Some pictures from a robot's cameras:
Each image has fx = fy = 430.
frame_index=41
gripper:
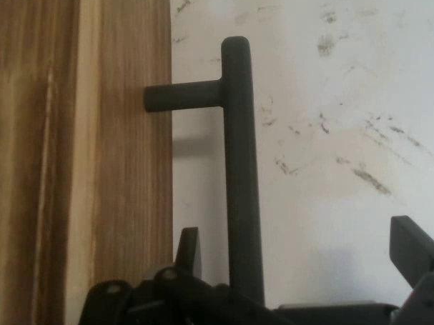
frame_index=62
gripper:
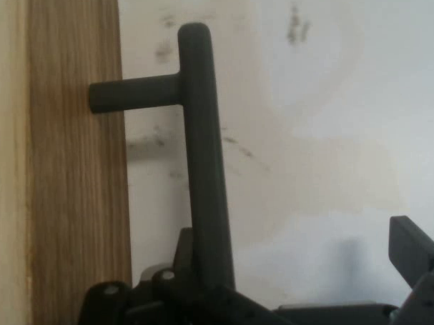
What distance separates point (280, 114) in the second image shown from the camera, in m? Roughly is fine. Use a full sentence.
The distance from the camera to point (280, 114) in the second image shown is 0.25 metres.

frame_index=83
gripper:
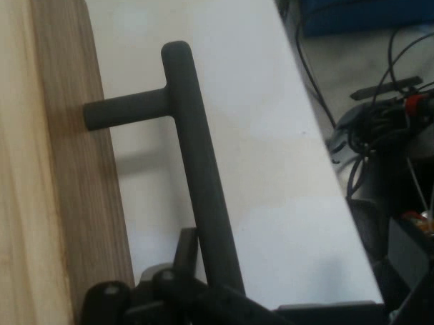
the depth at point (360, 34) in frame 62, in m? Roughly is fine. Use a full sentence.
The range from the camera to point (360, 34) in frame 62 is 0.26 metres.

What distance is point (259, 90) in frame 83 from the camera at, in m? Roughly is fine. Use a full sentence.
The photo places point (259, 90) in frame 83 at a depth of 0.29 metres.

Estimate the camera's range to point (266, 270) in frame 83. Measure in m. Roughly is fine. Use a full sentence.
The distance between the lens and point (266, 270) in frame 83 is 0.26 metres.

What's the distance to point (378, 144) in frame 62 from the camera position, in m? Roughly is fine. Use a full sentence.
The estimated depth of point (378, 144) in frame 62 from the camera is 0.24 metres.

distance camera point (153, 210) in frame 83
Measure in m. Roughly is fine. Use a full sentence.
The z-distance from the camera to point (153, 210) in frame 83 is 0.27 metres.

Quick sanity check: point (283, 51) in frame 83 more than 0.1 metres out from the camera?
Yes.

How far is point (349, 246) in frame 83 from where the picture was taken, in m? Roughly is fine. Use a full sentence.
Measured from the camera, point (349, 246) in frame 83 is 0.26 metres away.

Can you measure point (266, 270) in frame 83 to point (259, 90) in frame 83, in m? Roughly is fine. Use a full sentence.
Between point (266, 270) in frame 83 and point (259, 90) in frame 83, the distance is 0.12 metres.

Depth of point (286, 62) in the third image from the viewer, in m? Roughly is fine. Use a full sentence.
Seen from the camera, point (286, 62) in the third image lies at a depth of 0.29 metres.

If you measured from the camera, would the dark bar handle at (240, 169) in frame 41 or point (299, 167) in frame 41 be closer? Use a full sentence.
Comparing the dark bar handle at (240, 169) in frame 41 and point (299, 167) in frame 41, the smaller distance from the camera belongs to the dark bar handle at (240, 169) in frame 41.

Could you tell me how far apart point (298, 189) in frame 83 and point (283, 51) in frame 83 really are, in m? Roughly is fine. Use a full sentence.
The estimated distance from point (283, 51) in frame 83 to point (298, 189) in frame 83 is 0.10 metres.

